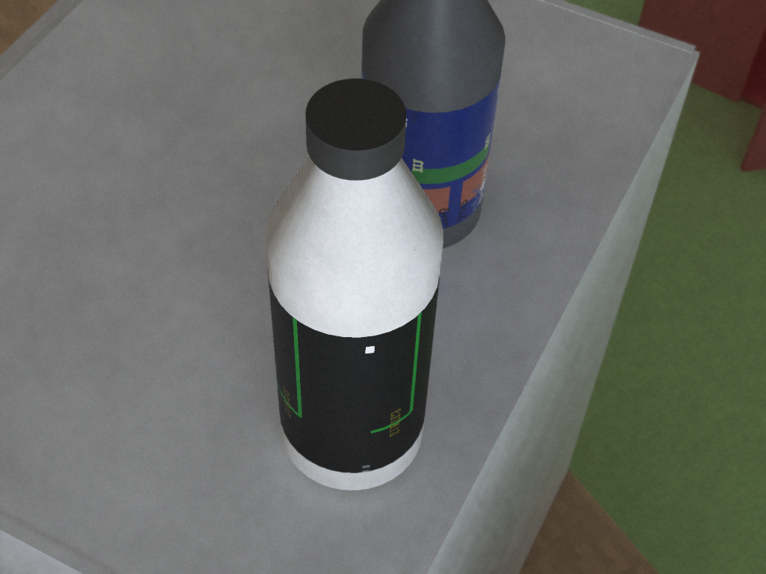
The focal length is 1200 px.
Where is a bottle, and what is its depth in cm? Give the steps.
Pixel: (353, 291)
Endpoints: (270, 290), (439, 277)
Size in the image = sqrt((439 - 270)**2 + (290 - 277)**2) = 169 px
Real size ~ 5.7 cm
Distance from the camera = focal length * real size / size in the image = 1200 * 5.7 / 169 = 40.5 cm
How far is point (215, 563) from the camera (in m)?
0.47
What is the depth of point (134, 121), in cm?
60.7
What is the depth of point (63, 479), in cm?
48.6
